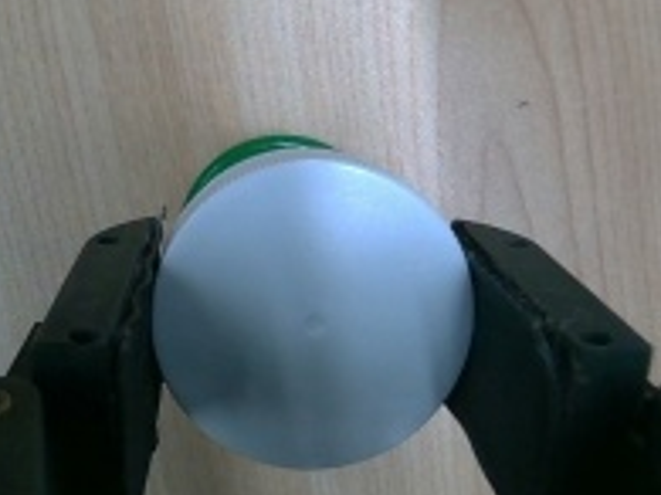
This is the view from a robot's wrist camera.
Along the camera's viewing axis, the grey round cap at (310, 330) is 3.3 in out.
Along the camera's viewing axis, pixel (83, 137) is 5.4 in out.
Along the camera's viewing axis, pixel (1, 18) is 5.1 in out.
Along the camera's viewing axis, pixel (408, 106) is 5.6 in out.
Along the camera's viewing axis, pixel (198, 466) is 6.0 in out.
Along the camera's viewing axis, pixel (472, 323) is 3.6 in out.
